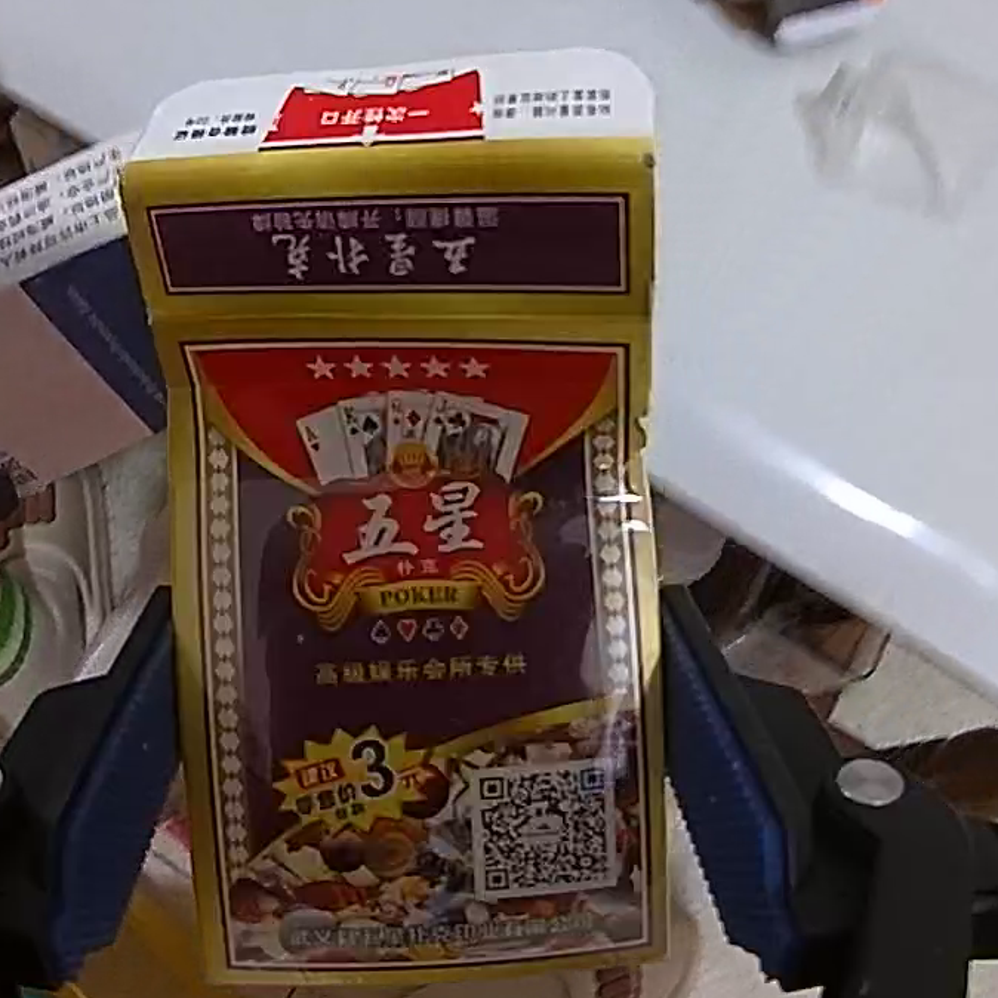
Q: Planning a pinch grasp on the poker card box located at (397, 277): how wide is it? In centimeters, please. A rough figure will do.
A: 6 centimeters
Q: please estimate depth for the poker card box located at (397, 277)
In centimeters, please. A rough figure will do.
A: 10 centimeters
